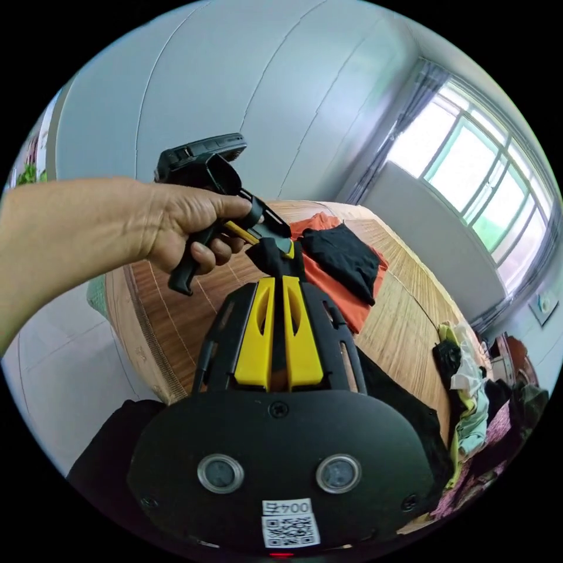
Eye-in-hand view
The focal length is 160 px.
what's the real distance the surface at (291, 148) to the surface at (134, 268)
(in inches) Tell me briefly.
Estimated: 53.3in.
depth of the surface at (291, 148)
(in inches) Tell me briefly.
Around 40.1in.
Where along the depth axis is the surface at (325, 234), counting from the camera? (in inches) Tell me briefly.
Depth: 19.8in.
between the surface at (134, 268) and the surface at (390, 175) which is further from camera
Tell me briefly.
Farther: the surface at (390, 175)
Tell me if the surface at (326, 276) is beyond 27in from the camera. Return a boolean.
false
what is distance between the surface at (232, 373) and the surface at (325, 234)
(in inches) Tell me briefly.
Best guess: 20.1in.
